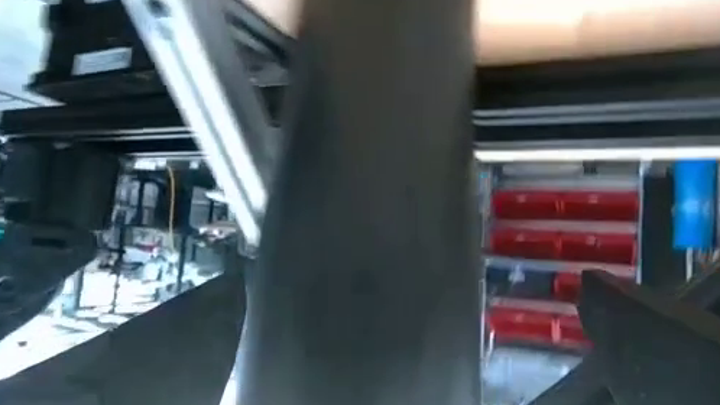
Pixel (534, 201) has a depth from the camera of 424.1 cm.
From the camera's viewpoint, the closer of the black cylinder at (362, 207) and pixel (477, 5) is the black cylinder at (362, 207).
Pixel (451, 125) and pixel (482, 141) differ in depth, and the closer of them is pixel (451, 125).
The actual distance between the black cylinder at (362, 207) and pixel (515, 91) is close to 10.6 cm.
